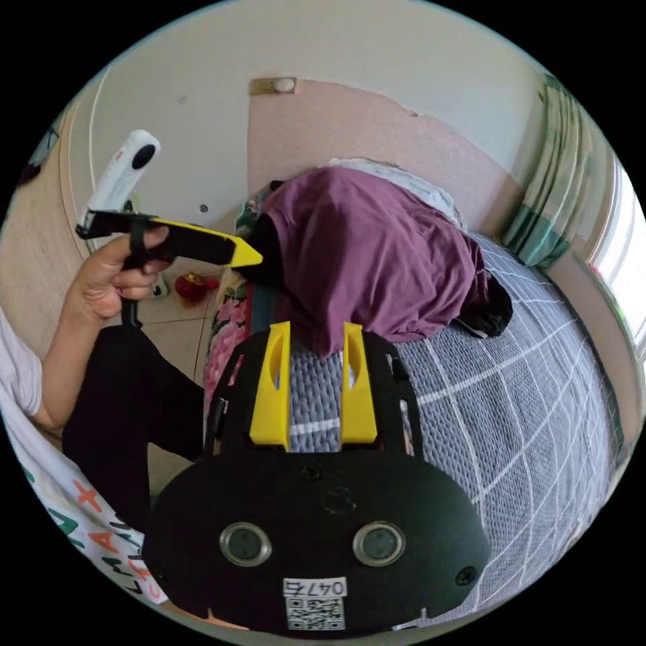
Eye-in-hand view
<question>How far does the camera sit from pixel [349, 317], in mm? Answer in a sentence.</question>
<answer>Along the camera's viewing axis, pixel [349, 317] is 261 mm out.</answer>
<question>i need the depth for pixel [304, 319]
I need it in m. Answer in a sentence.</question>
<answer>The distance from the camera to pixel [304, 319] is 0.282 m.</answer>
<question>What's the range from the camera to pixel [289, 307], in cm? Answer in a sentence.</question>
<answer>The distance between the lens and pixel [289, 307] is 30.0 cm.</answer>
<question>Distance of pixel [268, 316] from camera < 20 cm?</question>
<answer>No</answer>
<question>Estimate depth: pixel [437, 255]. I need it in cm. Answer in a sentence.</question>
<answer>Relative to the camera, pixel [437, 255] sits at a depth of 31.0 cm.</answer>
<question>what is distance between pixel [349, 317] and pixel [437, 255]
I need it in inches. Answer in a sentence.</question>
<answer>Pixel [437, 255] lies at a distance from pixel [349, 317] of about 8.9 in.</answer>
